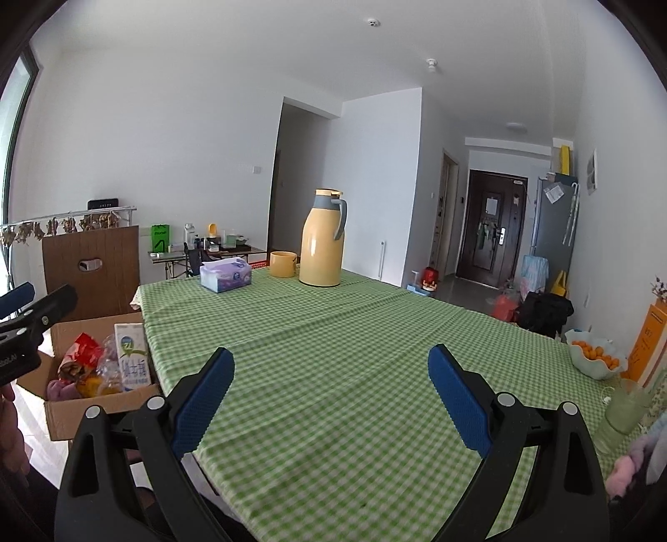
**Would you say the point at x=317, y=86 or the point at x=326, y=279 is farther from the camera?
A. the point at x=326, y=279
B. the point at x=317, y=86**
B

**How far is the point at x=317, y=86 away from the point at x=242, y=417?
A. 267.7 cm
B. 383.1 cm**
B

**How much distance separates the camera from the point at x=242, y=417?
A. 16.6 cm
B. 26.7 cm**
B

